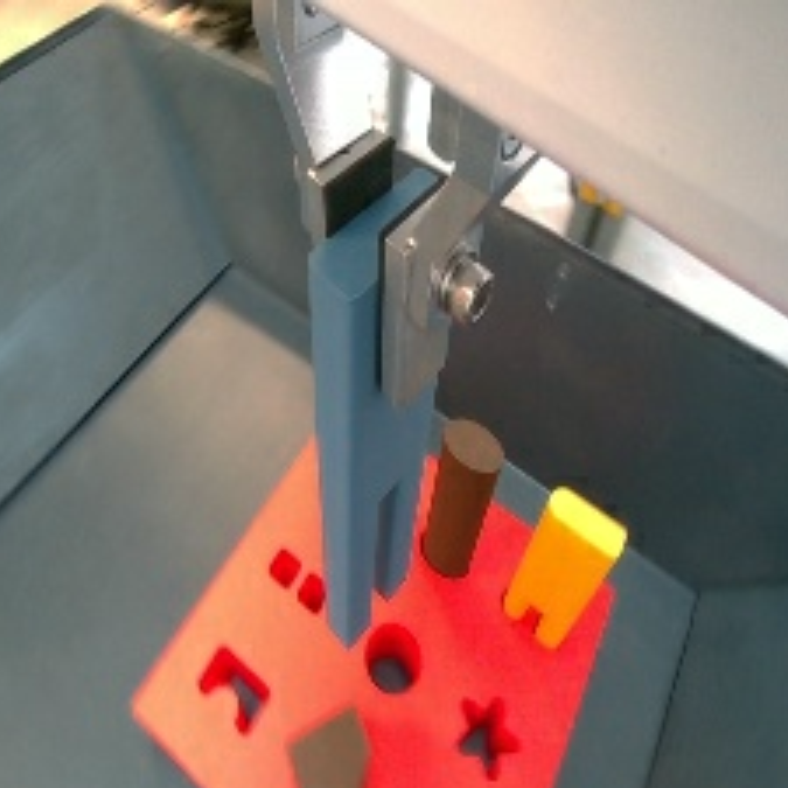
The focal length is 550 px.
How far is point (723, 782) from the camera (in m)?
0.334
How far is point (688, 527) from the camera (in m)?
0.411
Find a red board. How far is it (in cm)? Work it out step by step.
Location: (264, 621)
Opposite edges: (184, 629), (563, 753)
Size in the image = √((563 - 184)² + (753 - 629)²) = 399 px
True size ≈ 24.5 cm
Distance = focal length × true size / size in the image = 550 × 24.5 / 399 = 33.8 cm
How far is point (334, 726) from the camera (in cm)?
28.6
